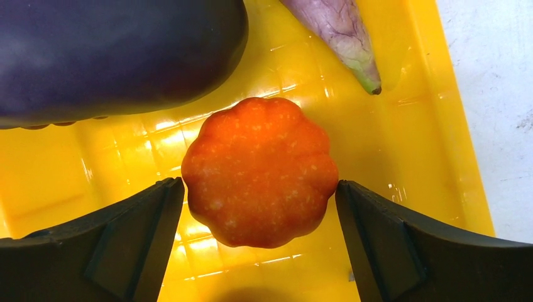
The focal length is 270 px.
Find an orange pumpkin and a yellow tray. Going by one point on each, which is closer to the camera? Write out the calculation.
Orange pumpkin: pixel (259, 172), depth ≈ 13.1 cm
Yellow tray: pixel (78, 166), depth ≈ 19.7 cm
Depths: 13.1 < 19.7
Closer: orange pumpkin
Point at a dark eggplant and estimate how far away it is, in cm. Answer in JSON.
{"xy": [102, 58], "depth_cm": 10.4}
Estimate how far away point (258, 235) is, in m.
0.128
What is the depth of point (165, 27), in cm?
11.3
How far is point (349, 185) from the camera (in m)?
0.131
